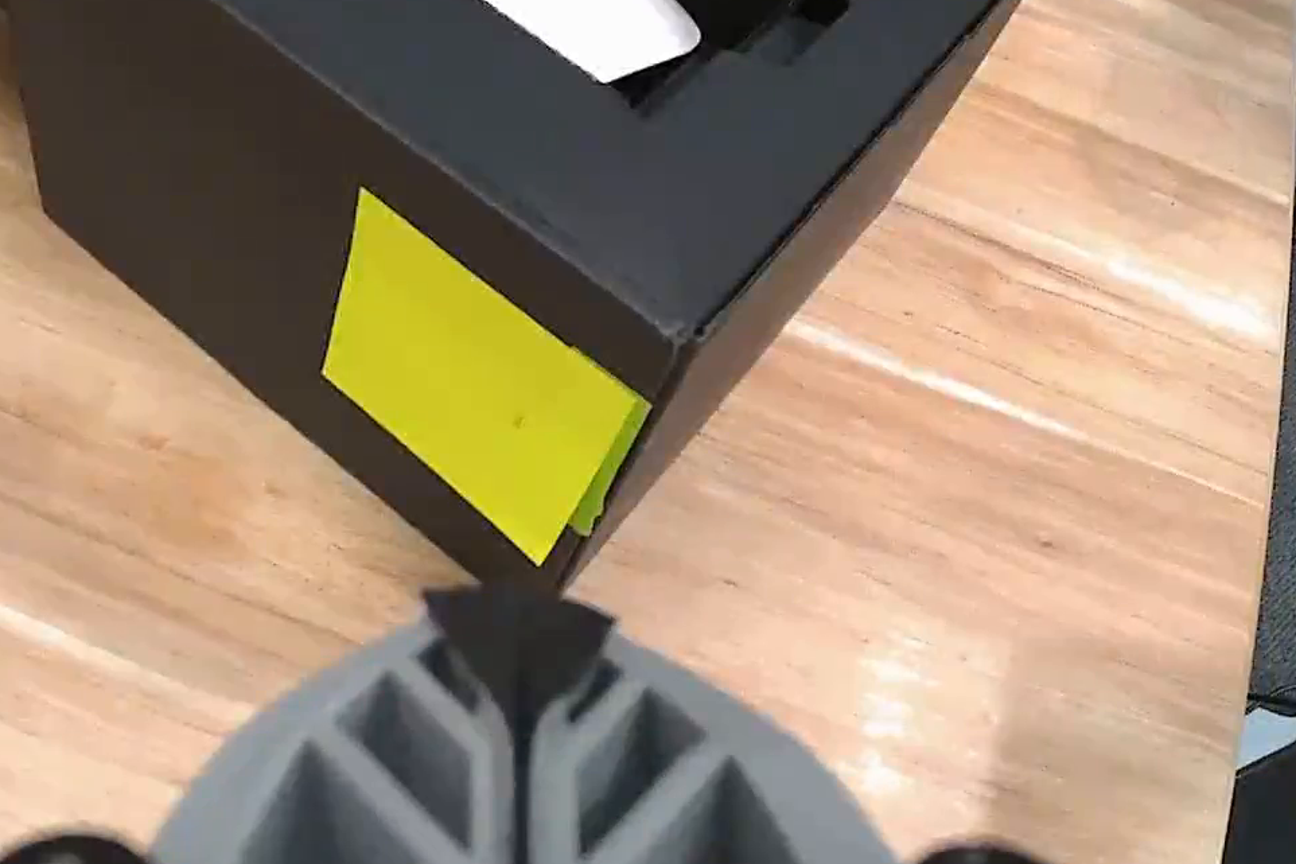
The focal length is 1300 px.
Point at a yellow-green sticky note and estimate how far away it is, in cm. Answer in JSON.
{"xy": [517, 415], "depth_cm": 31.1}
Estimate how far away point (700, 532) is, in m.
0.40
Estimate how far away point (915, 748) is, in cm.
37.5
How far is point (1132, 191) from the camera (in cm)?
53.4
